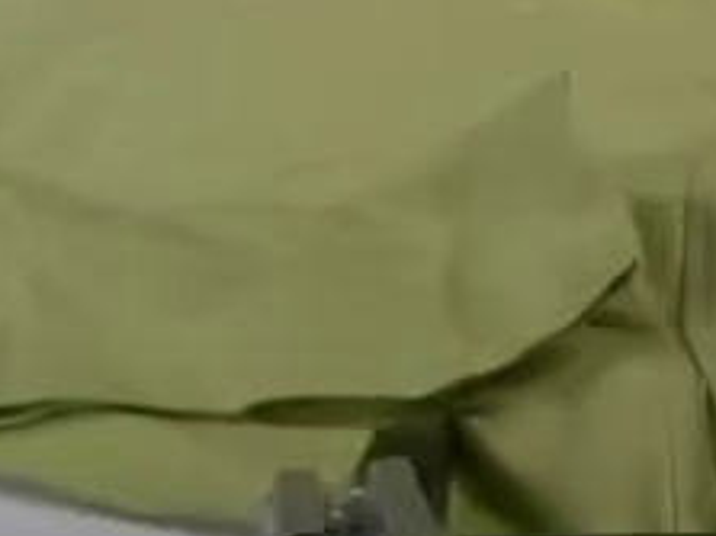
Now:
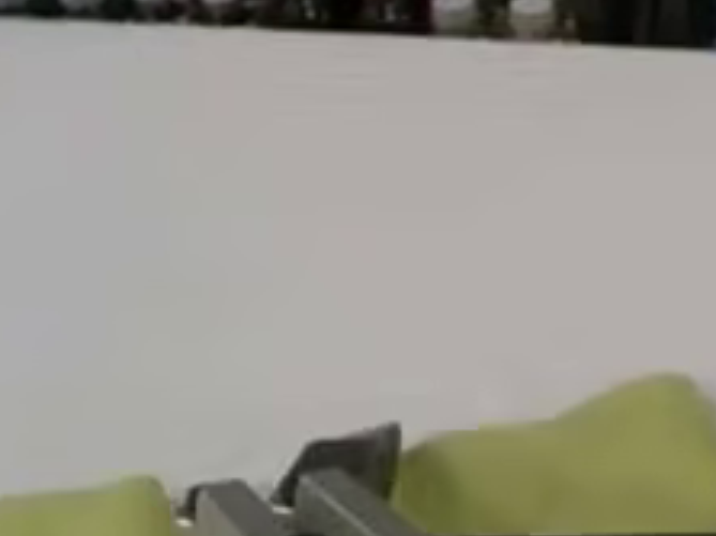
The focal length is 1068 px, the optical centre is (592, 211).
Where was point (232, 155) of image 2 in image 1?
out of view
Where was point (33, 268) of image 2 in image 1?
out of view
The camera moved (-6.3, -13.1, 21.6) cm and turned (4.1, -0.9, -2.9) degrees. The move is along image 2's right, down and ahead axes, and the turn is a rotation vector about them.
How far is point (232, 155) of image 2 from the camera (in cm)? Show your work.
In image 1: out of view, so can't triangulate
Depth ≈ 32.3 cm
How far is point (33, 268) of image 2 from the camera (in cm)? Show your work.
In image 1: out of view, so can't triangulate
Depth ≈ 28.0 cm
